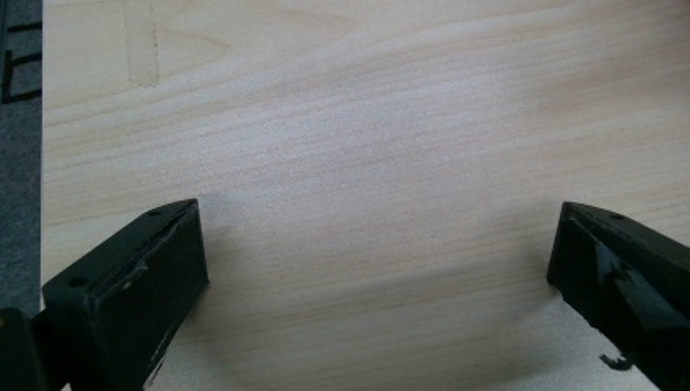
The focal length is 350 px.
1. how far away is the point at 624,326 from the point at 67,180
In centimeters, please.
14.4
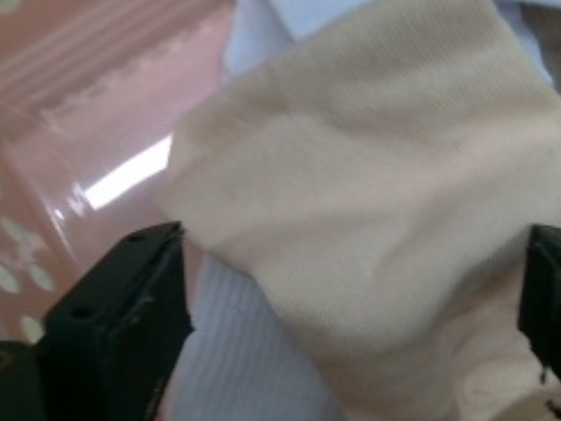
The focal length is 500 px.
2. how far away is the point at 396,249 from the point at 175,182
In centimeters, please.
5.2
